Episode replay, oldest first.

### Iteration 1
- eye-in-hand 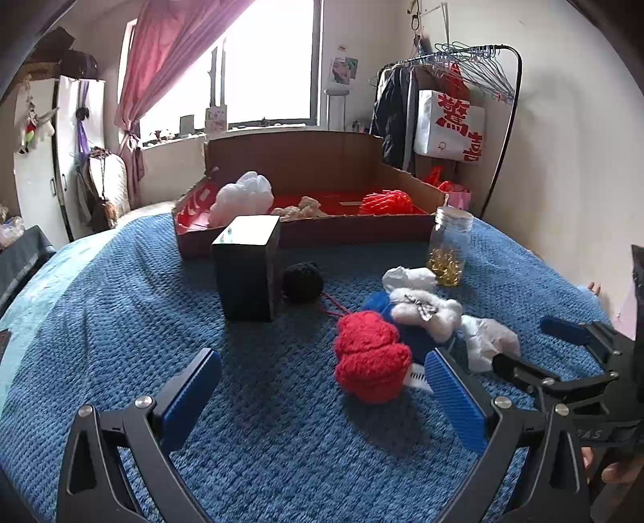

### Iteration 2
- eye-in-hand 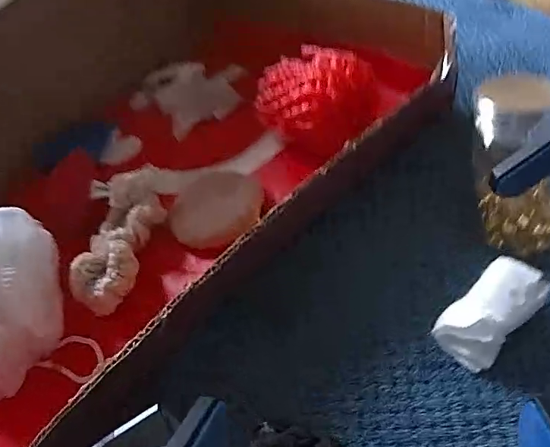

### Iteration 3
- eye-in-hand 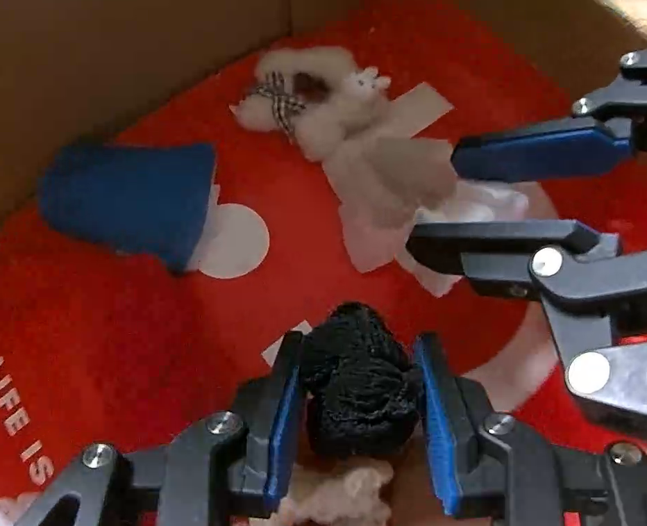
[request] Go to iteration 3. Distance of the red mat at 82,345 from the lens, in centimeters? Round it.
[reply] 14
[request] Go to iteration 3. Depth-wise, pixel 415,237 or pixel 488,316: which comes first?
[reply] pixel 415,237
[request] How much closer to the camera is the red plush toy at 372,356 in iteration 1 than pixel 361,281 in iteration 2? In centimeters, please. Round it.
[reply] 8
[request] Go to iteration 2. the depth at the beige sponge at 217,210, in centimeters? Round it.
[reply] 25
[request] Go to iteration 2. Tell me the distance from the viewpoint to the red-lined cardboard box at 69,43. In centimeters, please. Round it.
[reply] 34
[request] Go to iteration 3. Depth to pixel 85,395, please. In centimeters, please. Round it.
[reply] 14
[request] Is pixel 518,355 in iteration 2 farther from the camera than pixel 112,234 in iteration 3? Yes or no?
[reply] yes
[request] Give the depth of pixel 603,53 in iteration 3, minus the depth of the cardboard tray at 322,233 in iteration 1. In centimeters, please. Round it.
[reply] -16
